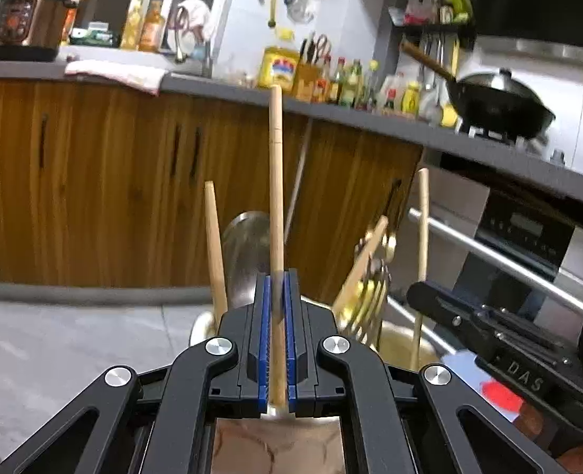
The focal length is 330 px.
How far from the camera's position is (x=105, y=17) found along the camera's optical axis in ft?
3.478

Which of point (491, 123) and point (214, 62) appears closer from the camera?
point (491, 123)

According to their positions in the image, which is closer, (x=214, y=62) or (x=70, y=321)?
(x=70, y=321)

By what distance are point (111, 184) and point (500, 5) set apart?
141.6 cm

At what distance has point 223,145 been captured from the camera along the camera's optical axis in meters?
0.957

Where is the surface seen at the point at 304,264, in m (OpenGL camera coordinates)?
(0.043, -0.092, -1.110)

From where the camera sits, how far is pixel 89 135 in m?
0.744

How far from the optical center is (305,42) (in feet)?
4.246

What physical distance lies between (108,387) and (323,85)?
140.3 cm

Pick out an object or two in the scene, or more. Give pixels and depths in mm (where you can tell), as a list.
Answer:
- kitchen desk (464, 141): 552 mm
- chopstick (276, 181)

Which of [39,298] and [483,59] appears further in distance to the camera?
[483,59]

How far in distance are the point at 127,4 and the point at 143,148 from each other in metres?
0.916

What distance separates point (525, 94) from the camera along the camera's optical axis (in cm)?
62.1

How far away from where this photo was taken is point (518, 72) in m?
0.867

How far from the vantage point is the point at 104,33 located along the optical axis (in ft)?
3.431

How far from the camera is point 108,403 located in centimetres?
5.7

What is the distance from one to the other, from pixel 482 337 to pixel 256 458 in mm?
121

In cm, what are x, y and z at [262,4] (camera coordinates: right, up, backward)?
(-13.1, 109.8, -126.1)
